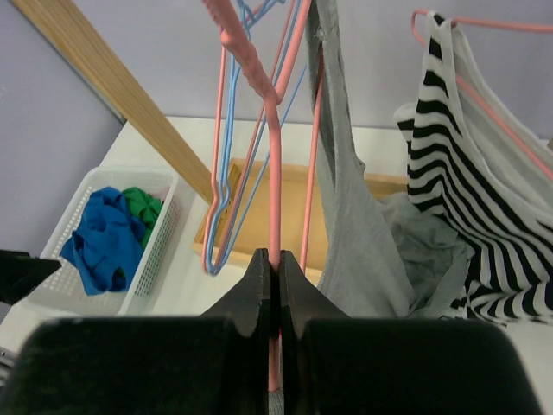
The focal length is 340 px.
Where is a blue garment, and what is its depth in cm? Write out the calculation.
Location: (104, 250)
Endpoints: (84, 289), (127, 207)
Size in pixels = √((127 - 84)² + (289 - 207)²) = 93 px
True size ≈ 18.6 cm
Depth = focal length × true size / size in pixels = 340 × 18.6 / 93 = 68.0 cm
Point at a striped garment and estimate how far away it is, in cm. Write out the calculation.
Location: (471, 176)
Endpoints: (454, 27), (506, 322)
Size in pixels = √((506 - 454)² + (322 - 27)²) = 300 px
True size ≈ 33.7 cm
Depth = focal length × true size / size in pixels = 340 × 33.7 / 300 = 38.2 cm
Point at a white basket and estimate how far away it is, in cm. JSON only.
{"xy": [60, 296], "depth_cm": 75.1}
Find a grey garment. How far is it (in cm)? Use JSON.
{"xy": [435, 254], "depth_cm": 56.7}
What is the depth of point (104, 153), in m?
1.042
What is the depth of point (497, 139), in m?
0.345
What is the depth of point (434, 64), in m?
0.375
